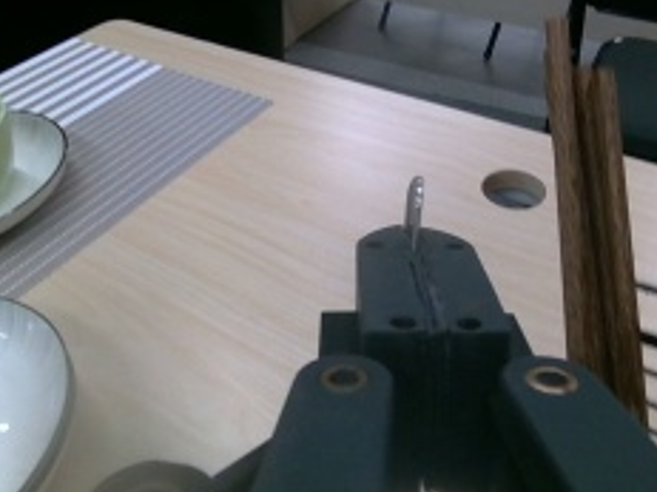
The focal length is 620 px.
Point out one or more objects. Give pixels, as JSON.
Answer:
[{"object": "thin metal utensil", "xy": [413, 209]}]

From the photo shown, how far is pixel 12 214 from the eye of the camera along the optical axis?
0.45 metres

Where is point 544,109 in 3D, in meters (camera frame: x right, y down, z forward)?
(0.618, -0.390, 1.734)

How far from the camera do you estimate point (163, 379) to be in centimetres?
37.3

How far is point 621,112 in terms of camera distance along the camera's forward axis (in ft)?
3.08

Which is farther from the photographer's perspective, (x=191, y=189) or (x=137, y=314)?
(x=191, y=189)

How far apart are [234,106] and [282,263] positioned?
222 mm

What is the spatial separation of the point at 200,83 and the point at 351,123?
0.18 meters

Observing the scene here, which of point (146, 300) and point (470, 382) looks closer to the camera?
point (470, 382)

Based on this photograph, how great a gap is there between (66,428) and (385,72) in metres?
1.78

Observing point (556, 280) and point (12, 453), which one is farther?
point (556, 280)

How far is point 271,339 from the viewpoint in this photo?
1.273ft

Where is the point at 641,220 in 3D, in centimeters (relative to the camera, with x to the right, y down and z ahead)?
(22.9, -1.9, 44.1)

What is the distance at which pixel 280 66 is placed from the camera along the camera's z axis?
25.44 inches

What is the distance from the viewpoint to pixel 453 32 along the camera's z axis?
2.10 metres

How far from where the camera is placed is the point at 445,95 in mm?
1820

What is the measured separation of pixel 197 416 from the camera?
0.35 m

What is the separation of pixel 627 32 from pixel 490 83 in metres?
0.47
